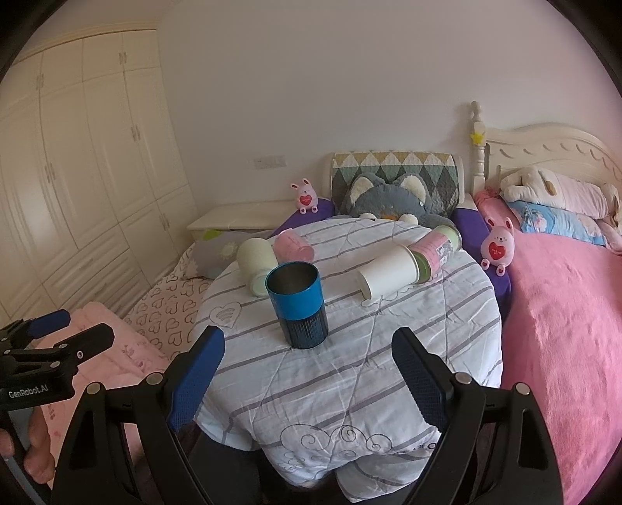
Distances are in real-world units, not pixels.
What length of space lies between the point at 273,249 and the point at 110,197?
1.659 m

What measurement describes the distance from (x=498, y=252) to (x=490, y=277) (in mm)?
77

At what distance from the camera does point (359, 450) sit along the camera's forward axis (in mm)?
201

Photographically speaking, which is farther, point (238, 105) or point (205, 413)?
point (238, 105)

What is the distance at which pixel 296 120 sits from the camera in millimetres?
1271

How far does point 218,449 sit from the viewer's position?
0.344 metres

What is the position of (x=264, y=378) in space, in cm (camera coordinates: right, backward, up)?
(-5.4, -28.7, -14.7)

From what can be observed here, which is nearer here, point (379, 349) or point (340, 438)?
point (340, 438)

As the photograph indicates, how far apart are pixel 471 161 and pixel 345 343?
125.0cm

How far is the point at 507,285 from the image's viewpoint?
0.512 meters

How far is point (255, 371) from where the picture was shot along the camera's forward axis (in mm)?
298

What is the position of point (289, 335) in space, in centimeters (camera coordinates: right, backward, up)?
(-2.2, -31.0, -9.2)

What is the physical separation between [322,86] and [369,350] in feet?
4.538

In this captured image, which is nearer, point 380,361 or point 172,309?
point 380,361

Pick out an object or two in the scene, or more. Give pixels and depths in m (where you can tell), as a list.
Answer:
- grey cat plush (383,196): 0.993 m
- diamond-patterned cushion (397,165): 1.048 m
- pink blanket (560,311)

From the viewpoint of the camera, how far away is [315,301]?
28.2cm

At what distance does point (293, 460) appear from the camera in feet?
0.773

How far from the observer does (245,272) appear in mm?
422
